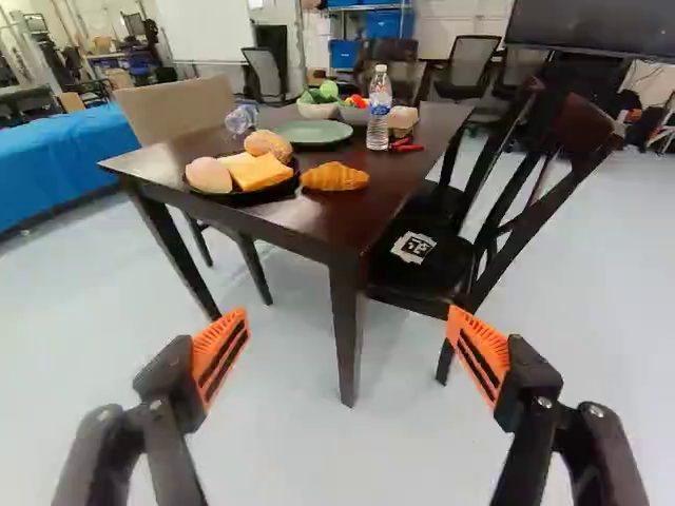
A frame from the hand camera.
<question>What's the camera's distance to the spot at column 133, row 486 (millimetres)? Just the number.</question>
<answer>660</answer>
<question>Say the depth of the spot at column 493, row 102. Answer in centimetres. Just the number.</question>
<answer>329.8</answer>
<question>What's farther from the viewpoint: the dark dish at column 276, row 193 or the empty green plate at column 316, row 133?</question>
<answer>empty green plate</answer>
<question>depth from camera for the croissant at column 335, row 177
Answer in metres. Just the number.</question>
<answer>0.507</answer>
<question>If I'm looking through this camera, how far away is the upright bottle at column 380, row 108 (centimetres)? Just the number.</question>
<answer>63.8</answer>
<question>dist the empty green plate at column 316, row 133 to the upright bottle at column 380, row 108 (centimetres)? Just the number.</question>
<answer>27.1</answer>
